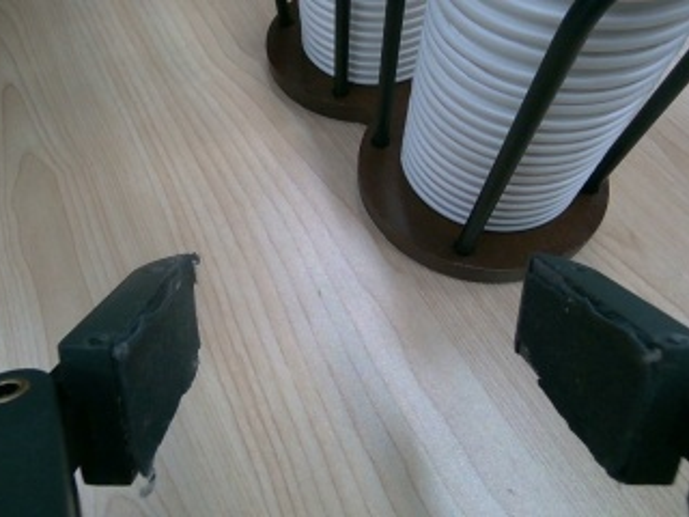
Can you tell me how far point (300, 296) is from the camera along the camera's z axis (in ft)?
0.621

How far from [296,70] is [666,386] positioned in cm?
22.1

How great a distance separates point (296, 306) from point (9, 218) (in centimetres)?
14.2

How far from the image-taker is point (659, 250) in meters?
0.202

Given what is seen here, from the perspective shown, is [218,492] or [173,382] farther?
[218,492]

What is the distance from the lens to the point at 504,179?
5.64 inches

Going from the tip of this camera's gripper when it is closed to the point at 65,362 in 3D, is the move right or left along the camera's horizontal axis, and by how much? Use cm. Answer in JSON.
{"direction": "left", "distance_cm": 4.2}

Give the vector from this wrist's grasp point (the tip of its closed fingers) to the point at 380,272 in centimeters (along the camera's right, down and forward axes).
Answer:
(1.2, -0.1, 8.3)

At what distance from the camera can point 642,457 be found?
2.80 inches

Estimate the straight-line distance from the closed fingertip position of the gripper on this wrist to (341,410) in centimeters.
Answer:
7.3

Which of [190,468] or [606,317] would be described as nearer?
[606,317]

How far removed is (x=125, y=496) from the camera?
0.152 m

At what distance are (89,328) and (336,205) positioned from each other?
0.152 metres

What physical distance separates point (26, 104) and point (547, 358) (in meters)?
0.282

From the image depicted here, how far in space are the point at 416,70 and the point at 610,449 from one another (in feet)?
0.462

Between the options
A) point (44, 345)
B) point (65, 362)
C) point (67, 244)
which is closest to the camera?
point (65, 362)

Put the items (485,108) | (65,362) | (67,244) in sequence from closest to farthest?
(65,362) → (485,108) → (67,244)

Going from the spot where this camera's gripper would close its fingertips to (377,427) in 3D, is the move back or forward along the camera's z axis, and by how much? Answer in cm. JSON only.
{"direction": "forward", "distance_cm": 5.2}

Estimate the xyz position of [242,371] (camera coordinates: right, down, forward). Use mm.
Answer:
(-39, 42, 174)

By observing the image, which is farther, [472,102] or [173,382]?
[472,102]

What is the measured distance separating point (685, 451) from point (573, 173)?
0.122 metres

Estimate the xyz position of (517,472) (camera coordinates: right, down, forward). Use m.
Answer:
(0.057, 0.071, 0.158)

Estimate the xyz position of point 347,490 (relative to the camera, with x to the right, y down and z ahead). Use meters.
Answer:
(0.001, 0.076, 0.154)

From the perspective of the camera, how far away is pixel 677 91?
0.155 metres

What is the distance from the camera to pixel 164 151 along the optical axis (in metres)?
0.228

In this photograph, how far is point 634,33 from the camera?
4.68 inches

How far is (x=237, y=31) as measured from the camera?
0.274 meters
